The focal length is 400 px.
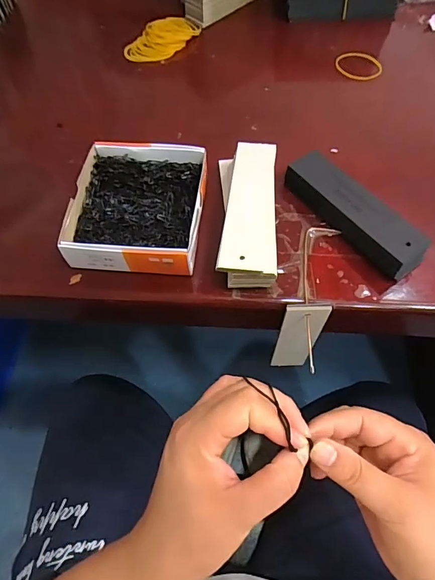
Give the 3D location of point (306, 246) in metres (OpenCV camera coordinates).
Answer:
(0.072, -0.035, 0.323)

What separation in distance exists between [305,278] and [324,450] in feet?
0.418

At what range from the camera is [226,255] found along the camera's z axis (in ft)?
0.933

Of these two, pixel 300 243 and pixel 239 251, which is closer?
pixel 239 251

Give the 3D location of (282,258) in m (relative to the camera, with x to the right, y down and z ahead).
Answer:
(0.051, -0.025, 0.318)

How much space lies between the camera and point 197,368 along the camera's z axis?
1.045 m

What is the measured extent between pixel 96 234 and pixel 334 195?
0.191 m

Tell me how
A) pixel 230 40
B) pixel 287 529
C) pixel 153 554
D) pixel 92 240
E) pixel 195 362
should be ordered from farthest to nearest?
pixel 195 362 → pixel 230 40 → pixel 287 529 → pixel 92 240 → pixel 153 554

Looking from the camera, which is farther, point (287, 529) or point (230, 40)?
point (230, 40)

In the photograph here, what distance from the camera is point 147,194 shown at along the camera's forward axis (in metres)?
0.335

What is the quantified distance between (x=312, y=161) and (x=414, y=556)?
0.286 meters

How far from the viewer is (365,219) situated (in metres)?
0.306

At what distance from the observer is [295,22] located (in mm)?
493

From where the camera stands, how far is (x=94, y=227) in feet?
1.043

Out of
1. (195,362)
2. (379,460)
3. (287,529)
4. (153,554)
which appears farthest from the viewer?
(195,362)

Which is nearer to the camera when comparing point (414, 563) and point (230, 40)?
point (414, 563)

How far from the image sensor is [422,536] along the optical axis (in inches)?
8.45

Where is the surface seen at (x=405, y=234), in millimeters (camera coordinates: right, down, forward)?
(139, -41, 296)

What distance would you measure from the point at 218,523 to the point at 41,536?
30.8 cm

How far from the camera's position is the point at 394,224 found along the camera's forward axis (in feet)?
0.989

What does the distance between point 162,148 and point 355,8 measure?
0.331 m

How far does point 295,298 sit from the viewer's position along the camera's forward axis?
0.983ft

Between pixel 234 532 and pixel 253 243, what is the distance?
0.594 feet
